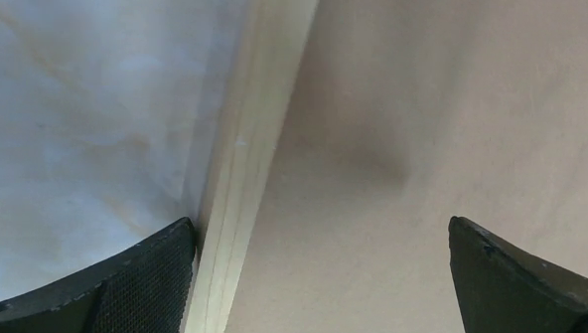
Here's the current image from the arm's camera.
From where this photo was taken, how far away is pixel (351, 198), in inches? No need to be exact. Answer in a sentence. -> Measured from the camera, pixel (351, 198) is 6 inches away.
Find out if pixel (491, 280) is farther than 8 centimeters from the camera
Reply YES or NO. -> YES
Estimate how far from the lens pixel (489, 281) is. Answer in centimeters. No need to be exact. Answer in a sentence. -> Pixel (489, 281) is at a depth of 11 centimeters.
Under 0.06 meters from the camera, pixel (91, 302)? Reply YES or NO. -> NO
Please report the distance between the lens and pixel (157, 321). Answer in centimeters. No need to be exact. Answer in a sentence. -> In this image, the depth of pixel (157, 321) is roughly 11 centimeters.
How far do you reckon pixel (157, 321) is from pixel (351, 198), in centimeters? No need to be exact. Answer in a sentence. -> From pixel (157, 321) to pixel (351, 198) it is 8 centimeters.
